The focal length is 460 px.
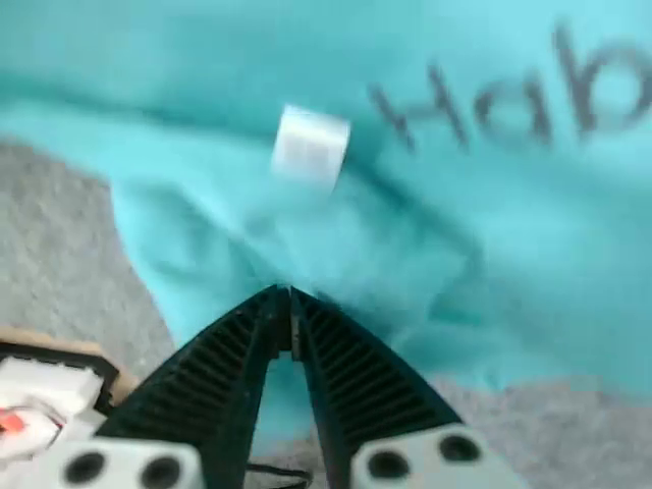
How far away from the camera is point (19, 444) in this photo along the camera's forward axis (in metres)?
0.236

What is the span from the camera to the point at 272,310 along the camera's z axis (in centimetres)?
12.0

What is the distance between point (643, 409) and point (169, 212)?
18.1 centimetres

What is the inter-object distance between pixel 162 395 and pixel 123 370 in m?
0.157

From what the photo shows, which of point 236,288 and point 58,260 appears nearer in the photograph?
point 236,288

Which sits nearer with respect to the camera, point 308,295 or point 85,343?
point 308,295

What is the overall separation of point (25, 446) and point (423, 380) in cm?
23.5

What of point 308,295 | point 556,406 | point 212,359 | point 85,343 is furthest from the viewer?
point 85,343

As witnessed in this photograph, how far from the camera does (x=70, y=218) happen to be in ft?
0.556

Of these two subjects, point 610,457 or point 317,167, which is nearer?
point 317,167

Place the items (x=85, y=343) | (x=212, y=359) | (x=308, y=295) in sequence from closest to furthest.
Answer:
1. (x=212, y=359)
2. (x=308, y=295)
3. (x=85, y=343)

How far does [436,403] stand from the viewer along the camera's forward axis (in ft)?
0.293

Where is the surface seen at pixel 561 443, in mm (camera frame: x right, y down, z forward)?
(101, 86, 193)

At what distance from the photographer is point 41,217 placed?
172 mm

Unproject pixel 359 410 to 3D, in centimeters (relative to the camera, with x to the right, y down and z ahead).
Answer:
(0.7, 3.3, 8.8)

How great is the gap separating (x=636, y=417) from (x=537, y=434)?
0.037m

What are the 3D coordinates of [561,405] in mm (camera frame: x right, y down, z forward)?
(93, 65, 178)

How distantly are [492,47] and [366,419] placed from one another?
8.4 cm

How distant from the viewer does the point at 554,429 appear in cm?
18.8

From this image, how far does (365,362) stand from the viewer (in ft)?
0.330

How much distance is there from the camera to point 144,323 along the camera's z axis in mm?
201

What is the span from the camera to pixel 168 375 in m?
0.096

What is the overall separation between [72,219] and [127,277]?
0.030m
